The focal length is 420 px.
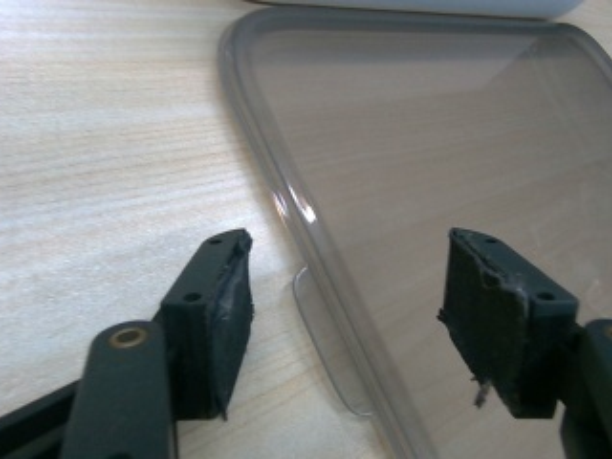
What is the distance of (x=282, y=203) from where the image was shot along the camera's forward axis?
5.24 inches

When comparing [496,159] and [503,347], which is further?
[496,159]

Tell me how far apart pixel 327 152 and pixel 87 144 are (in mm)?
77

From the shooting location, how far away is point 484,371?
82mm

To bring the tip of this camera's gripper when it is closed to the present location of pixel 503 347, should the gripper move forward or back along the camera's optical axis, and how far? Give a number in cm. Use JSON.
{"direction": "back", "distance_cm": 3.9}

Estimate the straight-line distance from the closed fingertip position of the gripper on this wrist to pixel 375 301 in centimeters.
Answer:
2.8

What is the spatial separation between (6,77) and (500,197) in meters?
0.185

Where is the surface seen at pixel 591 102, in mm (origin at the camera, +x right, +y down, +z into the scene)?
(197, -88, 279)

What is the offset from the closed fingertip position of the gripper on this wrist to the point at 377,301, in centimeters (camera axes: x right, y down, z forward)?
(1.1, 1.6, 2.1)

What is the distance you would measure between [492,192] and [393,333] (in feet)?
0.303

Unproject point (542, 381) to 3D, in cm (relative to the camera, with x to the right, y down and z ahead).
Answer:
(4.1, 2.6, 7.0)

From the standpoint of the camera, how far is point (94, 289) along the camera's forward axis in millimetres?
100

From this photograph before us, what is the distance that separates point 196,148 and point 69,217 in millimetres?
41

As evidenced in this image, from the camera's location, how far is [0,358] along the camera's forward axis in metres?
0.087

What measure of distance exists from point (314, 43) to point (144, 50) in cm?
7.1

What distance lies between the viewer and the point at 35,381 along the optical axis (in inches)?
3.47

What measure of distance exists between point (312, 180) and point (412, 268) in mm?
47

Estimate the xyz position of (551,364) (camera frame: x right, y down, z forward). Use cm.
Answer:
(4.1, 2.3, 6.8)

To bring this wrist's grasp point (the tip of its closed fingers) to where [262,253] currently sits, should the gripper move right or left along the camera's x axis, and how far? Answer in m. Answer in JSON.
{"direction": "left", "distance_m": 0.025}

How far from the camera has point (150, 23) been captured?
0.459 ft

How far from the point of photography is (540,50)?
275 millimetres

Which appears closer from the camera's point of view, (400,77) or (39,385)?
(39,385)

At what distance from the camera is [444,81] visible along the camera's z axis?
0.673 feet

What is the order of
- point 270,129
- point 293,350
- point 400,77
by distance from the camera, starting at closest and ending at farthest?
point 293,350
point 270,129
point 400,77

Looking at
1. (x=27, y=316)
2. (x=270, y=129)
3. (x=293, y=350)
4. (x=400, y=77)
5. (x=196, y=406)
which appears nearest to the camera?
(x=196, y=406)

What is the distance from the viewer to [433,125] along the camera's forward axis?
18.6 cm

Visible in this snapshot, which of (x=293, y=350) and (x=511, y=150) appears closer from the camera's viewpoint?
(x=293, y=350)
